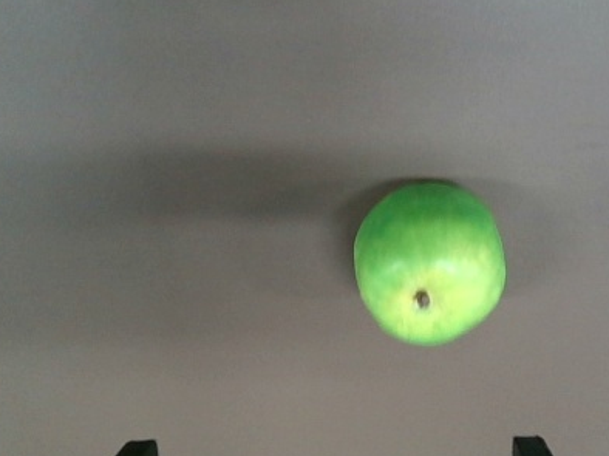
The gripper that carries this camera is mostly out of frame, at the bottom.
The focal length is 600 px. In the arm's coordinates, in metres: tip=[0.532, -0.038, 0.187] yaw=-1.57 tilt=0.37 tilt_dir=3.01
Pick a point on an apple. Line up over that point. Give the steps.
Apple: at (430, 265)
Where the gripper would land: (370, 177)
Error right in the image ≈ 0.031 m
Error up in the image ≈ -0.020 m
Image right, in the arm's axes = (cos(yaw), sin(yaw)) = (cos(-1.57), sin(-1.57)) = (0.001, -1.000)
Image up, in the arm's axes = (-sin(yaw), cos(yaw)) = (1.000, 0.001)
Move = error right × image right + error up × image up = 0.031 × (0.001, -1.000) + (-0.020) × (1.000, 0.001) = (-0.020, -0.031) m
Target = tip + move = (0.532, -0.038) + (-0.020, -0.031) = (0.512, -0.069) m
Length of the move = √((-0.020)² + (-0.031)²) = 0.037 m
Already lined up (within 0.02 m)? 0.037 ≥ 0.02, so no
